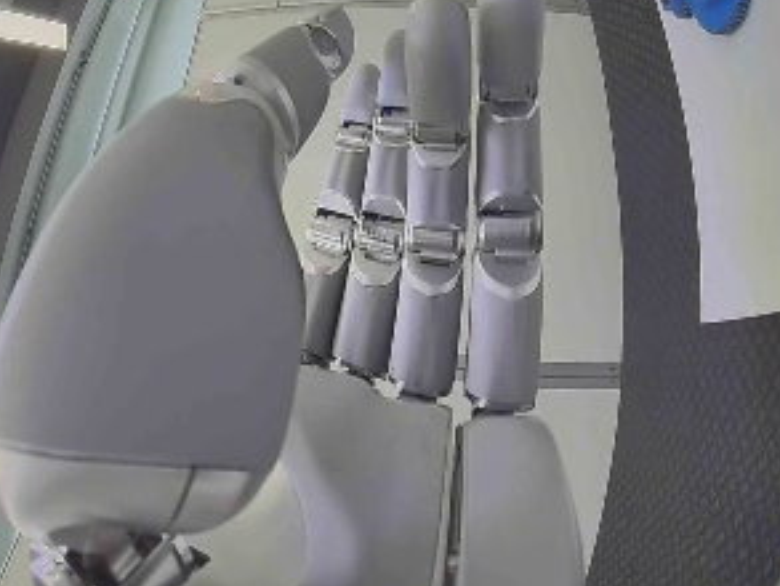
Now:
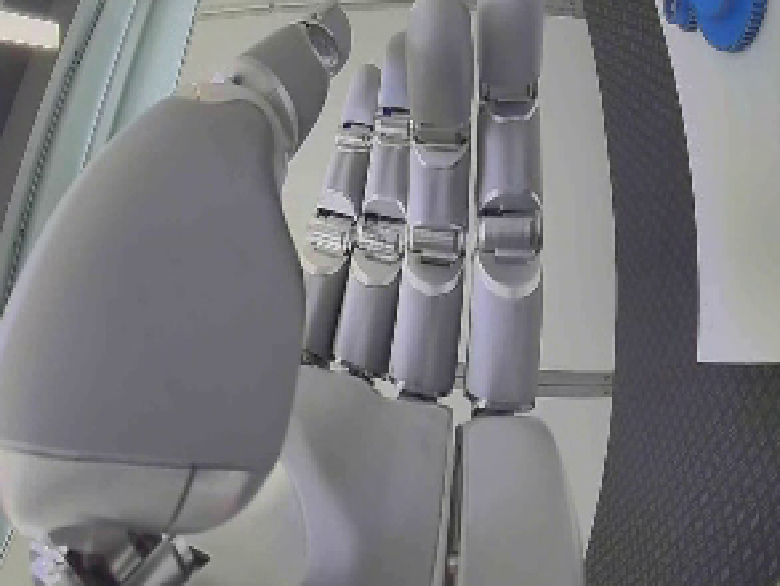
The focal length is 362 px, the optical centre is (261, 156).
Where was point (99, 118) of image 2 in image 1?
[106, 118]
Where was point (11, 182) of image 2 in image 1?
[19, 182]
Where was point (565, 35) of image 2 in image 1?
[565, 33]
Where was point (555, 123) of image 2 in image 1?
[554, 119]
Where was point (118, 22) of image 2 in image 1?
[124, 23]
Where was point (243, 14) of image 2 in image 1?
[250, 14]
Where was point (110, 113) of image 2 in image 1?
[117, 113]
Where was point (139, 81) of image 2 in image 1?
[146, 81]
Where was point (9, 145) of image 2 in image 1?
[16, 145]
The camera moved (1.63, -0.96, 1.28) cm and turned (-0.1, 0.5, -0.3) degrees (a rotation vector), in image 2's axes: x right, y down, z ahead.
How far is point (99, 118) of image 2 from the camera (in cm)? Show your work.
In image 1: (106, 118)
Lens distortion: too large to triangulate
Depth by eye ≈ 179.7 cm
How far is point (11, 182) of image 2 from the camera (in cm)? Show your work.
In image 1: (19, 182)
Lens distortion: too large to triangulate
Depth by eye ≈ 142.9 cm
